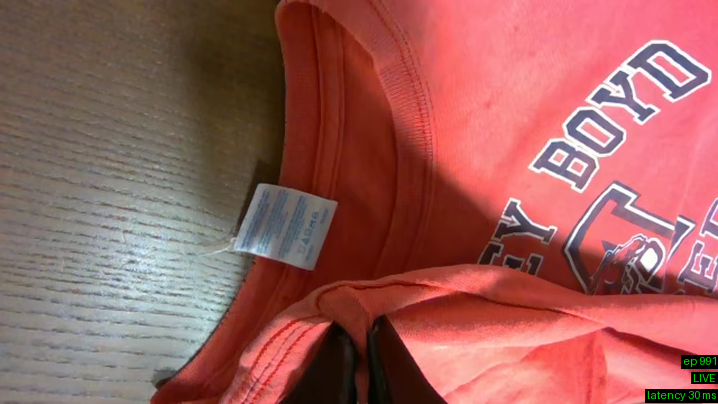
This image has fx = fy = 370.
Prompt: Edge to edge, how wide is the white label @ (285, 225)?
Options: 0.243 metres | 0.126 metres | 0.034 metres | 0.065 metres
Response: 0.034 metres

